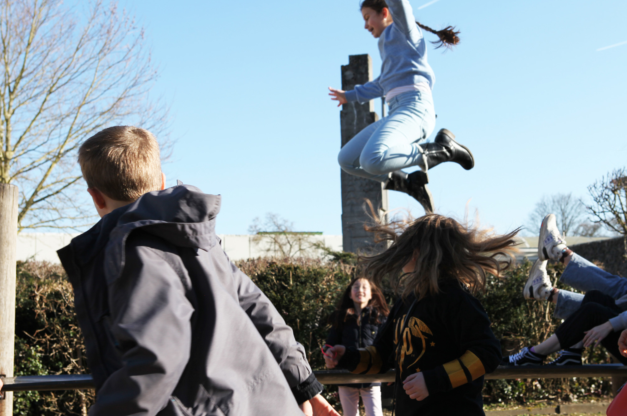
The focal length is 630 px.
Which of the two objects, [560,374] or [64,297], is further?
[64,297]

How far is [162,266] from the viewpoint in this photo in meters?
1.54

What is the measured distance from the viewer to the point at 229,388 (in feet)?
5.08

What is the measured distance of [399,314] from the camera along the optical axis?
262cm

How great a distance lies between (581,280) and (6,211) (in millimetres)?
3353

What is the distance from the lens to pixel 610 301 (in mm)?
3689

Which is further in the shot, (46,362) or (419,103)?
(46,362)

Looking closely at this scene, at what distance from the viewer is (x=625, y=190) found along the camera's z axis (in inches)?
534

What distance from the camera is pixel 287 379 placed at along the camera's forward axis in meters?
1.88

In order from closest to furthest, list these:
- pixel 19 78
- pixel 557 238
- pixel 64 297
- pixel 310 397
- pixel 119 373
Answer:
pixel 119 373 < pixel 310 397 < pixel 557 238 < pixel 64 297 < pixel 19 78

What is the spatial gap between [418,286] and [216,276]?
1.07 metres

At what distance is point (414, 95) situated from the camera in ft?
13.6

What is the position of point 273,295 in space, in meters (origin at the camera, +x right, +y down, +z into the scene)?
(-0.43, 0.93, 6.77)

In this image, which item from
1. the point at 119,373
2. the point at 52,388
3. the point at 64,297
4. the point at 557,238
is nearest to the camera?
the point at 119,373

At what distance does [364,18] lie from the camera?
430cm

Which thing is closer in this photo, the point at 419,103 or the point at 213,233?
the point at 213,233

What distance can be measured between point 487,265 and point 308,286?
4.34 metres

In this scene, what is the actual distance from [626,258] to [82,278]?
1343 cm

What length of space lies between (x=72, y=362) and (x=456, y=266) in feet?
16.9

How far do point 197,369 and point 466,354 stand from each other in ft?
3.61

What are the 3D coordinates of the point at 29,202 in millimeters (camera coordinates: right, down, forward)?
(-5899, -111, 13484)

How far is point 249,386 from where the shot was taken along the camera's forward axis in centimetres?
162

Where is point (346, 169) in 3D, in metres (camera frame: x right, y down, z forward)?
(0.22, -0.26, 4.30)
